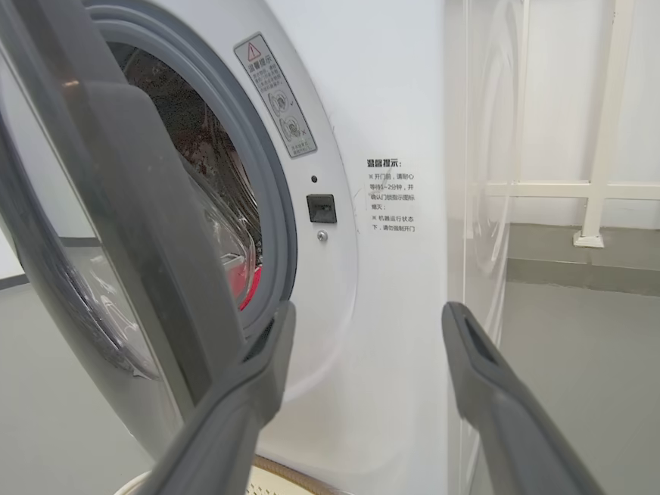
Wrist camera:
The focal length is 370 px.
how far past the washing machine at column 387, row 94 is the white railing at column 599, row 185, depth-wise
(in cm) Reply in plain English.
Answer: The additional distance from the camera to the white railing at column 599, row 185, beyond the washing machine at column 387, row 94, is 75.0 cm.
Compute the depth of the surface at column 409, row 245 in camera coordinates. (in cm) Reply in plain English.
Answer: The range from the camera to the surface at column 409, row 245 is 24.9 cm.
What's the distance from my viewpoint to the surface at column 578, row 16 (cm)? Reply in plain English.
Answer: The z-distance from the camera to the surface at column 578, row 16 is 93.3 cm.
